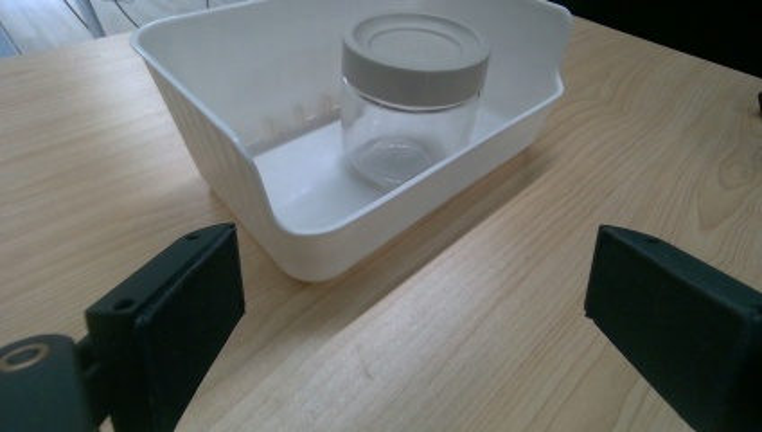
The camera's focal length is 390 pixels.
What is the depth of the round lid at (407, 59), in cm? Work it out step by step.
Real span ≈ 7.2 cm
Edge pixels: (344, 59), (487, 59)
Apparent span = 487 − 344 = 143 px
Distance from the camera = focal length × real span ÷ apparent span = 390 × 7.2 ÷ 143 = 19.6 cm
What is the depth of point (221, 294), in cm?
8.3
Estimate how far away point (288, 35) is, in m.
0.25
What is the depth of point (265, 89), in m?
0.26
